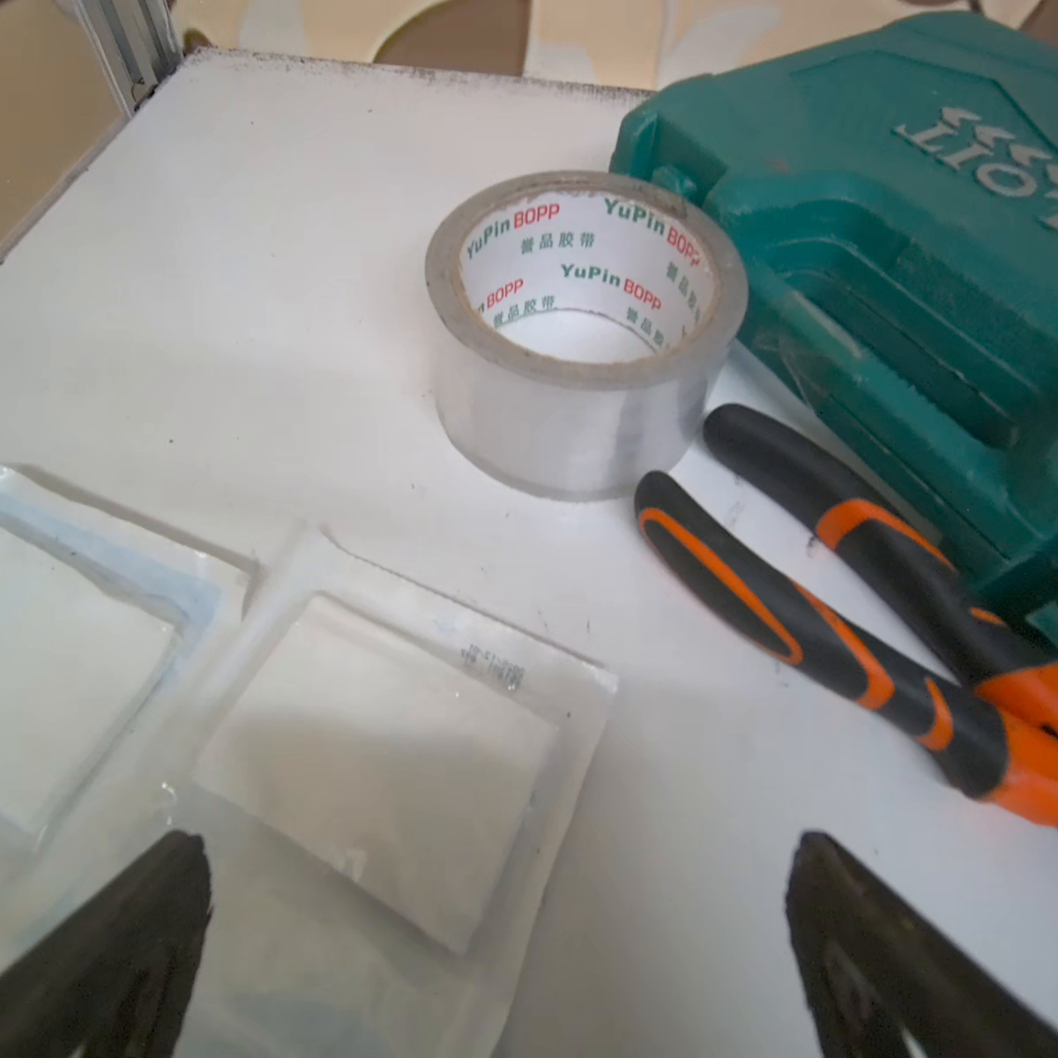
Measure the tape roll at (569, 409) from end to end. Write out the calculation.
Real span: about 10.3 cm
Endpoints: (577, 172), (603, 498)
Span in pixels = sqrt((603 - 577)^2 + (498 - 172)^2) = 327 px
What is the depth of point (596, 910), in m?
0.13
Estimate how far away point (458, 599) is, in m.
0.17
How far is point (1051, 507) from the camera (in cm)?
13.5
